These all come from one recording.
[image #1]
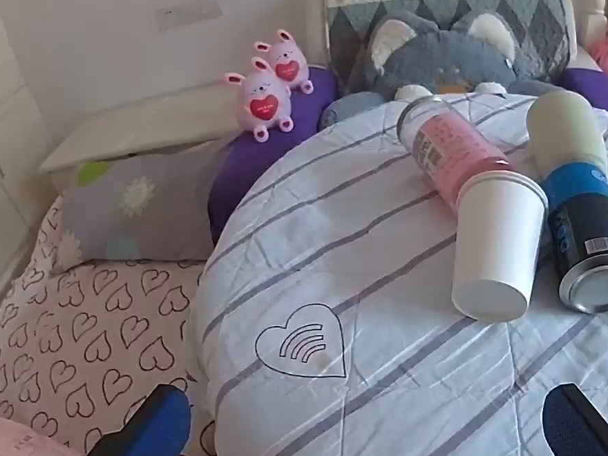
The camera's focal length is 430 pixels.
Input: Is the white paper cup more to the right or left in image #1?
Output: right
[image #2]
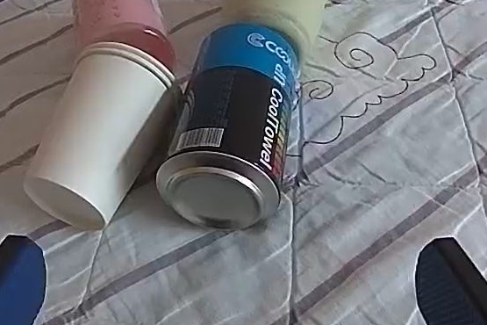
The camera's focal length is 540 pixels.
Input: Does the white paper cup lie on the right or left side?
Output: left
